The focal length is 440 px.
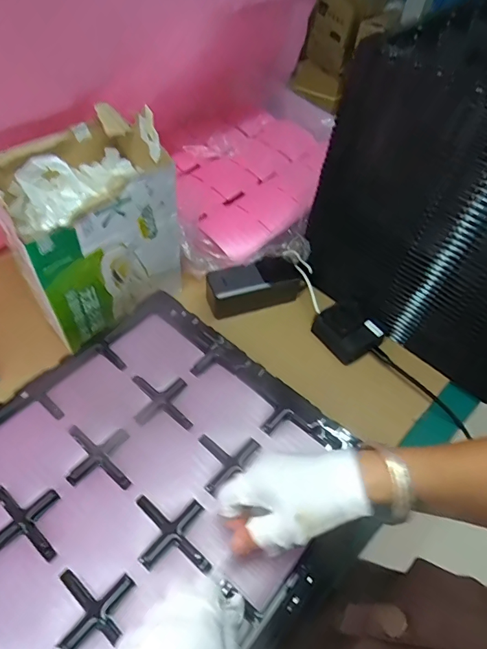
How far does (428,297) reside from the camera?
615mm

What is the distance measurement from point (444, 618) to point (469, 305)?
417mm

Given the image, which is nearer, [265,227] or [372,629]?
[372,629]

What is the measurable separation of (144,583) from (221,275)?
1.271ft

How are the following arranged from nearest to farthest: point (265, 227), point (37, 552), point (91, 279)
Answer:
1. point (37, 552)
2. point (91, 279)
3. point (265, 227)

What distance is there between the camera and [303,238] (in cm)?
65.0

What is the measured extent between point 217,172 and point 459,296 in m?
0.43

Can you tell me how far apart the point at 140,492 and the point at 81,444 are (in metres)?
0.08

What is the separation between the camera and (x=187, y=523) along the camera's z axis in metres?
0.41

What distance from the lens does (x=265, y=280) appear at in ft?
2.08

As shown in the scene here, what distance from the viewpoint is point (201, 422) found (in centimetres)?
46.7

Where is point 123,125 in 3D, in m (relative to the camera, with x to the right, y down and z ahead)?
(-0.145, -0.240, 0.533)

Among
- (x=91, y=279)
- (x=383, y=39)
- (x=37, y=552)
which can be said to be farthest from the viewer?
(x=91, y=279)

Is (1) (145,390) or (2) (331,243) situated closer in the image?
(1) (145,390)

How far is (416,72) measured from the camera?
0.42 m

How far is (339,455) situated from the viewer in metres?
0.36

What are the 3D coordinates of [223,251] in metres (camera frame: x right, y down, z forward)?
(-0.030, -0.107, 0.648)

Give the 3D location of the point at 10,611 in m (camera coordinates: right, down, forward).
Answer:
(-0.188, 0.232, 0.357)

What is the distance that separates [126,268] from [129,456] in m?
0.23

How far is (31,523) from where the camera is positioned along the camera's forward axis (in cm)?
39.4

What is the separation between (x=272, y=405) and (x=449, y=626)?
0.26 m

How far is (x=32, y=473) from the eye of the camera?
0.43 metres

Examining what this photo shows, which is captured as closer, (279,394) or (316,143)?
(279,394)
